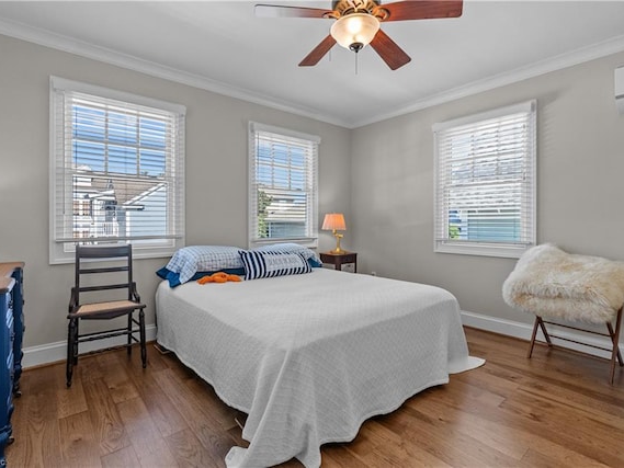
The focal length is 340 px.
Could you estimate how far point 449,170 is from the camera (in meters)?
3.91

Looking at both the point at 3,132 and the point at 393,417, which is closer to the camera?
the point at 393,417

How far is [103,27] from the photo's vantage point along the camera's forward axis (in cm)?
267

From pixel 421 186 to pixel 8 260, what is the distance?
405 cm

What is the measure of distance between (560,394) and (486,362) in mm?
583

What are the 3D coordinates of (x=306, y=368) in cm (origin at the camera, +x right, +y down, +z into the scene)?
(-3, 65, 163)

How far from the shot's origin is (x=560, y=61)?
119 inches

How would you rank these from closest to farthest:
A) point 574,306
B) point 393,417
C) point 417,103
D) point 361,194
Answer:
point 393,417 < point 574,306 < point 417,103 < point 361,194

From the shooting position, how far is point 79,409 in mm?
2112

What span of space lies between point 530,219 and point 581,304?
1083mm

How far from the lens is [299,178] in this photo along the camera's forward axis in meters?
4.53

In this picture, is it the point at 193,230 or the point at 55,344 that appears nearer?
the point at 55,344

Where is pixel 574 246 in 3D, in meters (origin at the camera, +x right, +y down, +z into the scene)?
(2.37, 0.11, 3.02)

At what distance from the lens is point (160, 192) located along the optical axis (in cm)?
338

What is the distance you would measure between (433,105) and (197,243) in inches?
124

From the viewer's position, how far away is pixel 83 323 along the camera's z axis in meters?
2.96

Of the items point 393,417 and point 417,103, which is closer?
point 393,417

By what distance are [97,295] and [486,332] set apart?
3818 millimetres

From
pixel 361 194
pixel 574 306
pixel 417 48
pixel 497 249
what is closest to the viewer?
pixel 574 306

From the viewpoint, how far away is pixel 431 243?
13.3ft

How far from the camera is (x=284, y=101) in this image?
418 centimetres

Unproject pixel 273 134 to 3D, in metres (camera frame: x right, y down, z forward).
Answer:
(-0.47, -1.22, 4.16)

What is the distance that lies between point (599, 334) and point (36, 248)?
15.1 feet
